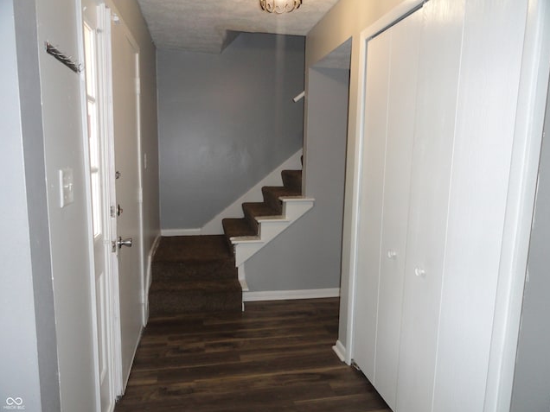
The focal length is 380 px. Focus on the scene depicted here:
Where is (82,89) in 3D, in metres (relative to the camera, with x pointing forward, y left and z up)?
(1.42, 0.72, 0.44)

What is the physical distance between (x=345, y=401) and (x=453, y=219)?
4.19 feet

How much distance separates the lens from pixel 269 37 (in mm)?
4264

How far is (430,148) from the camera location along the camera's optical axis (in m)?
1.59

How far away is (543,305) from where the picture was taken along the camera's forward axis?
1.15 metres

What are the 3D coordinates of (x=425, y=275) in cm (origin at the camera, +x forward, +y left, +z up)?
(163, -64, -30)

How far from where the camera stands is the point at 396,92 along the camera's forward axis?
1877mm

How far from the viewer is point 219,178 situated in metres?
4.39

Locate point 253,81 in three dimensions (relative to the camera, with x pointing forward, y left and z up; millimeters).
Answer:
(4310, 240, 1412)

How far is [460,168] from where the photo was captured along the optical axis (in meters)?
1.40

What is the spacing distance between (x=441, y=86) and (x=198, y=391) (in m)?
2.00

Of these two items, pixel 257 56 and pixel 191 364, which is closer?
pixel 191 364

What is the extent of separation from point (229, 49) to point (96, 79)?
276cm

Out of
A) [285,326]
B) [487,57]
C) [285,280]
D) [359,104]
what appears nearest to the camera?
[487,57]

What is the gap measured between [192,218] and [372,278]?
2718mm

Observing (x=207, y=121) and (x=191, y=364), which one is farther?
(x=207, y=121)

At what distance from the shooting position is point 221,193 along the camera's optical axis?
174 inches

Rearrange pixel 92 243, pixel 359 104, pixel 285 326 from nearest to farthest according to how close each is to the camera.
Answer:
pixel 92 243, pixel 359 104, pixel 285 326

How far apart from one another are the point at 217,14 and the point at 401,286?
2282mm

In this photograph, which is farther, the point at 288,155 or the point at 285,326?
the point at 288,155

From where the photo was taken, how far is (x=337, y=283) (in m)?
3.70

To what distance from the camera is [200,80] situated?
419 cm

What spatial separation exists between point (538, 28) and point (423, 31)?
0.63 meters
